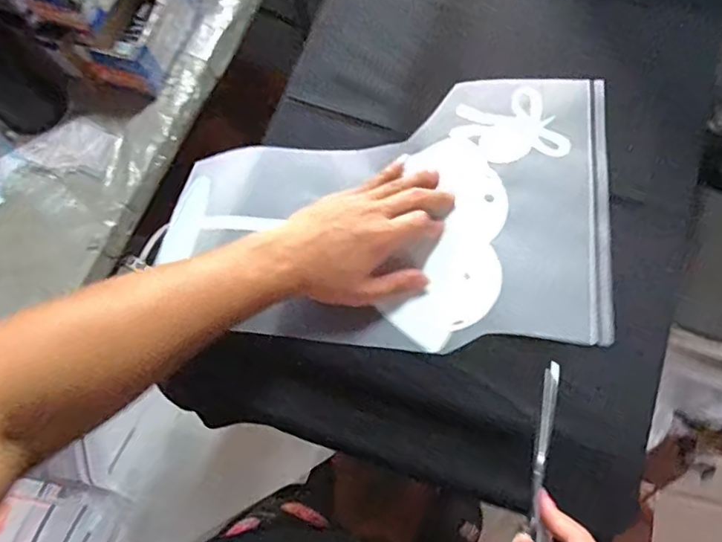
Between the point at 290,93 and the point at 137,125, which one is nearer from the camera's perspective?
the point at 290,93

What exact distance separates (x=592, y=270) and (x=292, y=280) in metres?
0.259

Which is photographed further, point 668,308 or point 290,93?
point 290,93

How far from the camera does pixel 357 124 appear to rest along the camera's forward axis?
1.802 ft

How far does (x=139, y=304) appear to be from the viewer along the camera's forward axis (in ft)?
1.184

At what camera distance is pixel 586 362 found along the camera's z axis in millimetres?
477

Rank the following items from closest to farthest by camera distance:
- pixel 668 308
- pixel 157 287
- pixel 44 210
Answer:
1. pixel 157 287
2. pixel 668 308
3. pixel 44 210

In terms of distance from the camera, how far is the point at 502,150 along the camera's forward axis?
513mm

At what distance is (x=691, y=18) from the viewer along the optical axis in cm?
58.6

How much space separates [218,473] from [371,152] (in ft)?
1.833

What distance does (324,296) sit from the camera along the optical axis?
0.447m

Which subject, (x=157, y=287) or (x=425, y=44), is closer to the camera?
(x=157, y=287)

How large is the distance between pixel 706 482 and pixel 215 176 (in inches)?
49.70

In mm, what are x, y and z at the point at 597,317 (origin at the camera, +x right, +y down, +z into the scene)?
(203, 40, 461)

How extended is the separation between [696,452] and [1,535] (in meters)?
1.276

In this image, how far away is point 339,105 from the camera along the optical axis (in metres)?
0.550

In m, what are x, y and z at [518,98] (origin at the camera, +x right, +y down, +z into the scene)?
(0.155, -0.169, 0.532)

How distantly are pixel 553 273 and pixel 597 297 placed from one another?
0.139 feet

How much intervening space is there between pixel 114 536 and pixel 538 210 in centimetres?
75.4

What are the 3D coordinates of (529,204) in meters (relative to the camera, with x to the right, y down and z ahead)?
(0.156, -0.062, 0.499)

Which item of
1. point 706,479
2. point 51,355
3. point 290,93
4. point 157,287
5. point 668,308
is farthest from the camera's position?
point 706,479

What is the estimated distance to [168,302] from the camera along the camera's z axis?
368 millimetres

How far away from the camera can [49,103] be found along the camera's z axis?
718 mm
